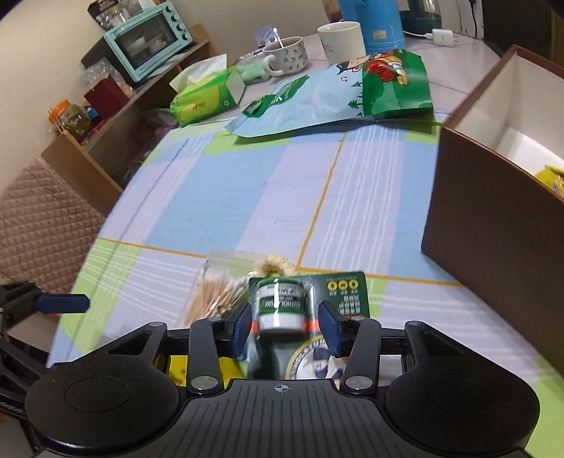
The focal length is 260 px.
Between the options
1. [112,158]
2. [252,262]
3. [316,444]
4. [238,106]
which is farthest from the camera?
[112,158]

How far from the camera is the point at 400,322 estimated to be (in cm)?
17.2

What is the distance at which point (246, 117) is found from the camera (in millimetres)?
374

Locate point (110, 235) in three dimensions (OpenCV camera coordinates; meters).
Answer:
(-0.282, -0.015, 0.368)

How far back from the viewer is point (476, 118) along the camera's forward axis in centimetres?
12.3

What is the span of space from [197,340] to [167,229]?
0.883 feet

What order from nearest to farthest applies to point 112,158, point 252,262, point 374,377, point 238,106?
point 374,377 → point 252,262 → point 238,106 → point 112,158

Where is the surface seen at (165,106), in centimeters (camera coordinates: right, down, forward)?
(-56.8, -67.4, 107.3)

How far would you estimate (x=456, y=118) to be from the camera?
10.3cm

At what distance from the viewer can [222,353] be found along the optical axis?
0.093 metres

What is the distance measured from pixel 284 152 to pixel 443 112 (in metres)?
0.225

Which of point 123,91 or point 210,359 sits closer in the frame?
point 210,359

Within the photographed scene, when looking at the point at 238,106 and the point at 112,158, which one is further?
the point at 112,158

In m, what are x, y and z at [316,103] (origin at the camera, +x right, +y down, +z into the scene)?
(0.043, -0.177, 0.296)

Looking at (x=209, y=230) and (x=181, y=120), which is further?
(x=181, y=120)

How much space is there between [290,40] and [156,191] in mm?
418

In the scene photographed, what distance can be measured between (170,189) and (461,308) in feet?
1.266

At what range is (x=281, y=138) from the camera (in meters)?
0.332

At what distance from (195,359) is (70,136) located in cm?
89.0

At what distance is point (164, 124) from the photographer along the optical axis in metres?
1.030

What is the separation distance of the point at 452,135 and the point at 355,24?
0.447m

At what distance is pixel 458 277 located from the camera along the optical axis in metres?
0.168

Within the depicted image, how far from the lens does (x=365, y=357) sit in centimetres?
6.9
